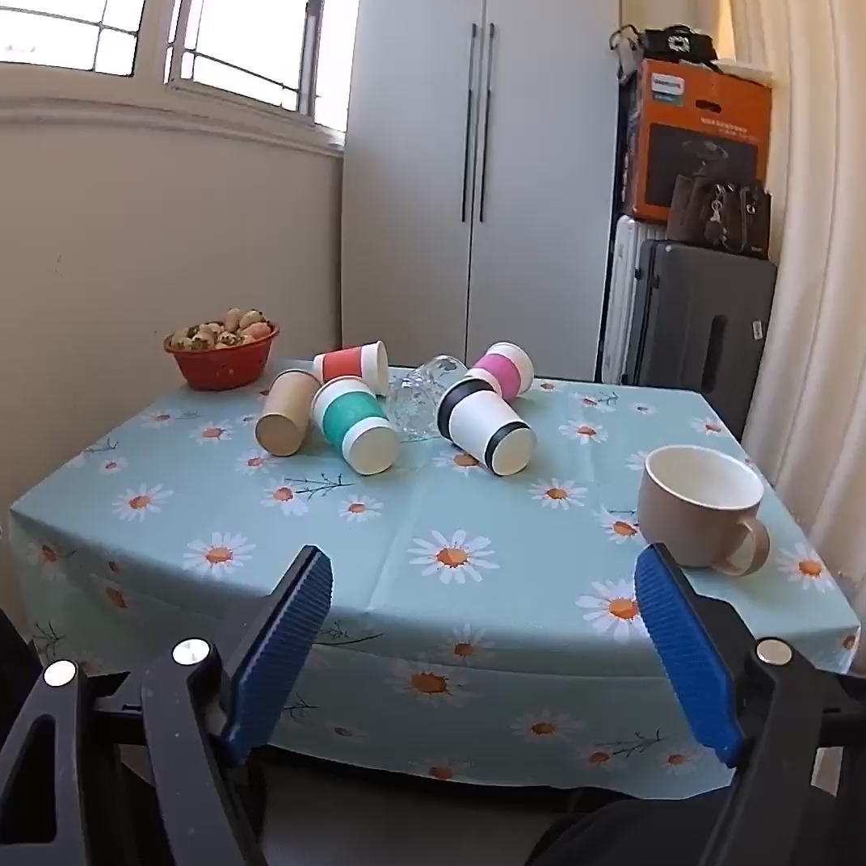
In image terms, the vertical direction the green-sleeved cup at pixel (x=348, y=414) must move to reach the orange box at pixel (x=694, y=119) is up.
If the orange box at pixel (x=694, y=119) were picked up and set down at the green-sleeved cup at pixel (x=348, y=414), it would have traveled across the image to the left.
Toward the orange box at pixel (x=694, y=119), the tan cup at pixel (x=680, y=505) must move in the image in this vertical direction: up.
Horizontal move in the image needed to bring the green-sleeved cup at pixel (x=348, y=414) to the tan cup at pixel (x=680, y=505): right.
